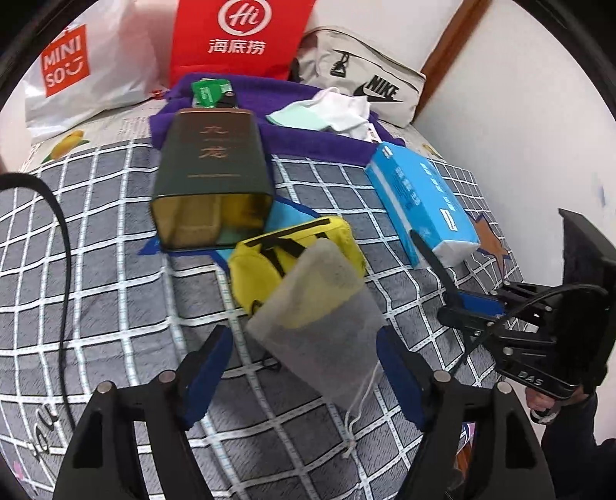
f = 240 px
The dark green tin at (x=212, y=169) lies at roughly 5 in from the camera.
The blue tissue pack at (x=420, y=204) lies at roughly 8 in from the camera.
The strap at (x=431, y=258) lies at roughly 7 in from the camera.
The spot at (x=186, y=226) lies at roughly 6 in from the camera.
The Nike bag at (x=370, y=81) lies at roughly 14 in from the camera.
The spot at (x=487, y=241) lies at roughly 13 in from the camera.
